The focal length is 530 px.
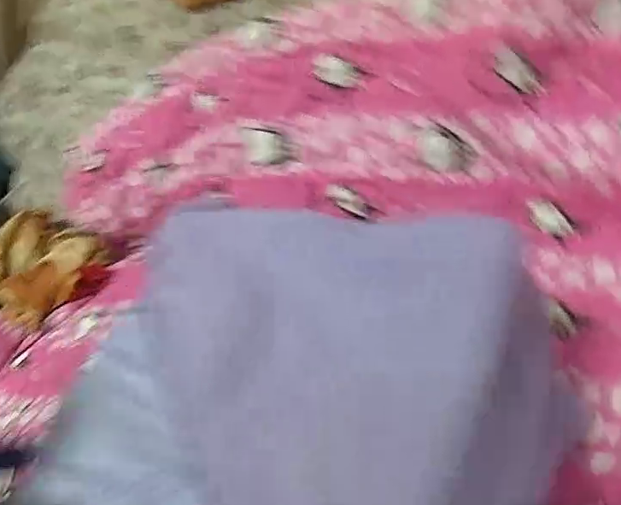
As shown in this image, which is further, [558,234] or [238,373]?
[558,234]

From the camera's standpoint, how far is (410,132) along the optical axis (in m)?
0.454

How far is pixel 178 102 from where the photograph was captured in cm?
61.4

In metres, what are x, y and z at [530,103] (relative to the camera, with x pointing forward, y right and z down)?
(0.387, 0.171, -0.129)

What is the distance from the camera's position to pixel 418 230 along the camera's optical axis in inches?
8.24

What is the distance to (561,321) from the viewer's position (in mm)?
297

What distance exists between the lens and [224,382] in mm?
190

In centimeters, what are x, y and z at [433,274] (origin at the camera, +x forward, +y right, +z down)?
(19.1, 4.5, 0.7)

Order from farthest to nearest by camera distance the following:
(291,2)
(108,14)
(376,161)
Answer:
(108,14) > (291,2) > (376,161)

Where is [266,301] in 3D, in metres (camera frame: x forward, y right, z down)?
(0.210, -0.017, 0.019)

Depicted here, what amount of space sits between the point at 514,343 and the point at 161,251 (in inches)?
6.72

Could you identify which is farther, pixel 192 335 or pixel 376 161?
pixel 376 161

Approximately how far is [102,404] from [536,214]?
35.0 cm

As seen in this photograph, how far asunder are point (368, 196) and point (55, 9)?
63.3cm

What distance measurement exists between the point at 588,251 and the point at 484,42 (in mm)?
185

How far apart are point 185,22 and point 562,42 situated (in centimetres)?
44.1

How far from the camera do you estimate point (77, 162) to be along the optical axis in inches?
27.14

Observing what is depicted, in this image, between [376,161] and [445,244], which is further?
[376,161]

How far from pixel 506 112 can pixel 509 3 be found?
0.309 feet

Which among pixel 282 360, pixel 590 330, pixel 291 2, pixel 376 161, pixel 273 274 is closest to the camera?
pixel 282 360

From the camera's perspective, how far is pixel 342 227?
22.4 centimetres

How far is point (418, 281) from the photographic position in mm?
192

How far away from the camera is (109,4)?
657mm
